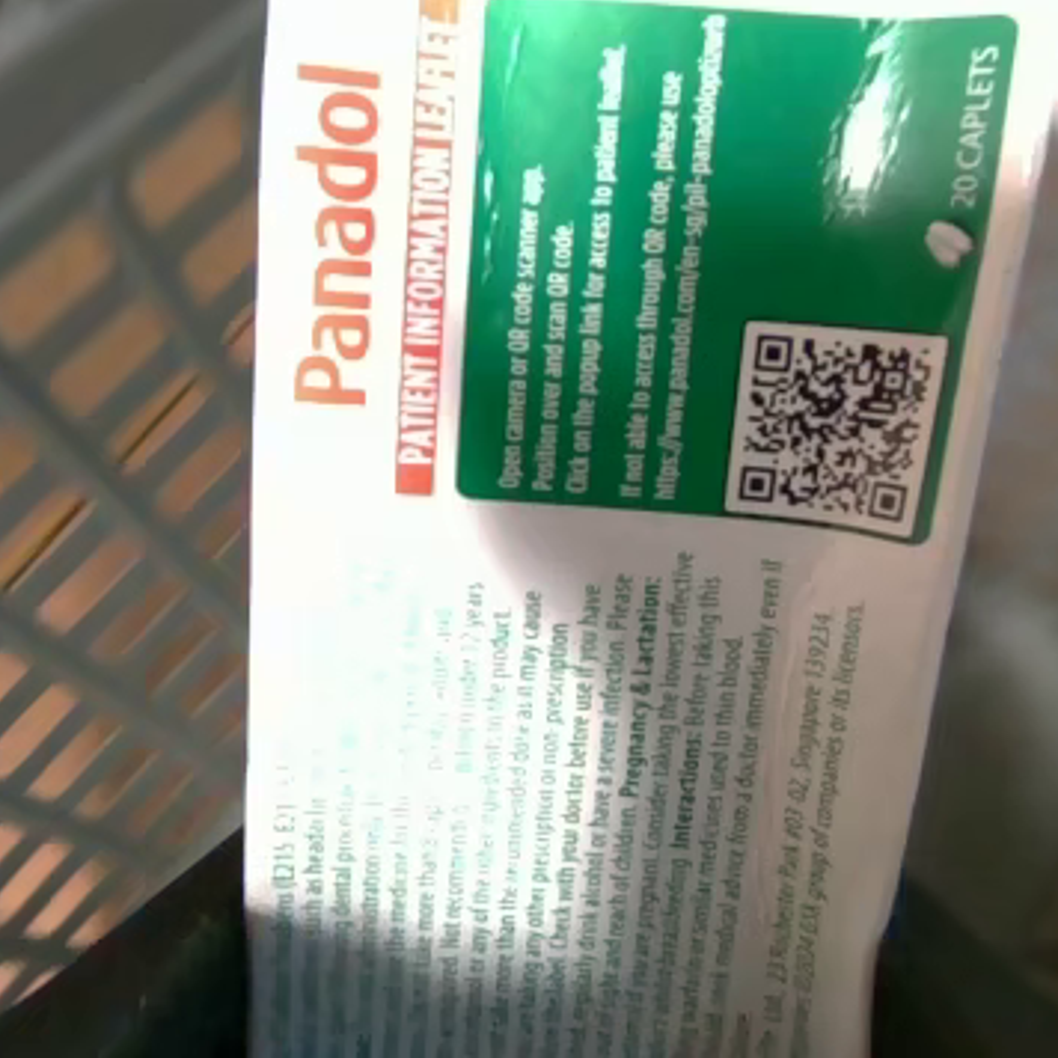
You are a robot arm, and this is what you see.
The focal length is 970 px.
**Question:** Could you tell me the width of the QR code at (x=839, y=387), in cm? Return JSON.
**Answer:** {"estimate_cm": 1.2}

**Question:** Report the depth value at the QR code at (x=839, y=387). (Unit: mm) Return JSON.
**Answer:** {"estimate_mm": 63}

